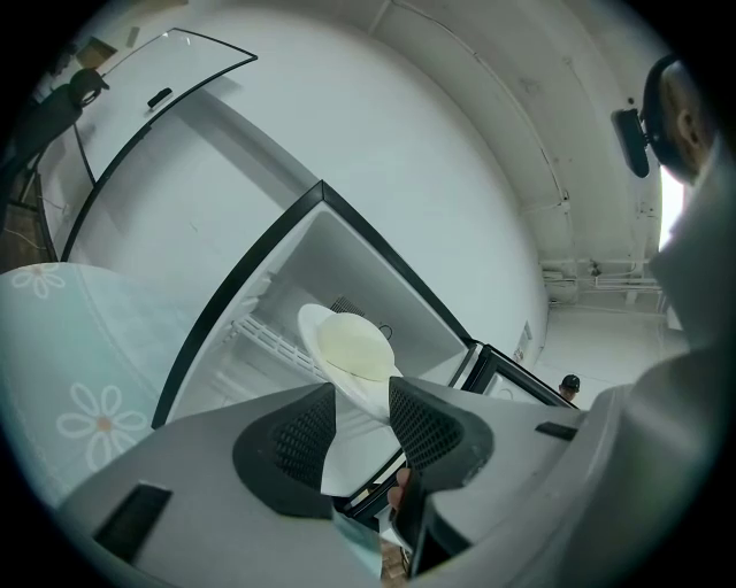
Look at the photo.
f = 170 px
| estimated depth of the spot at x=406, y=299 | 282 millimetres |
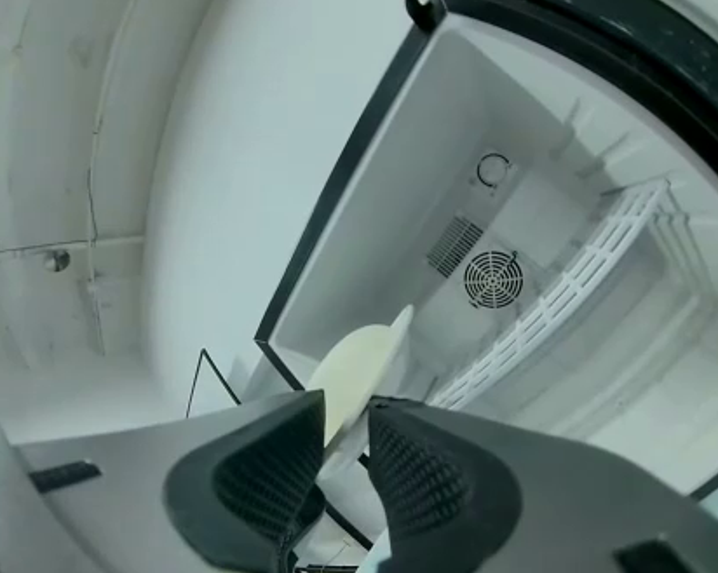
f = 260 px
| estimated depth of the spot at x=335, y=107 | 687 millimetres |
